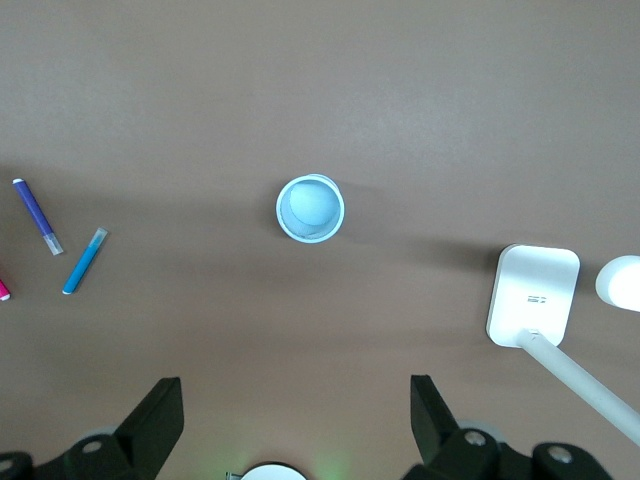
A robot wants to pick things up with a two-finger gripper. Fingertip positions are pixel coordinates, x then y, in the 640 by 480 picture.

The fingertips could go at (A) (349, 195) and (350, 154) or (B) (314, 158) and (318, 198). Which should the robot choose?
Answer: B

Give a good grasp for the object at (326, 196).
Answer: [[330, 174], [330, 239]]

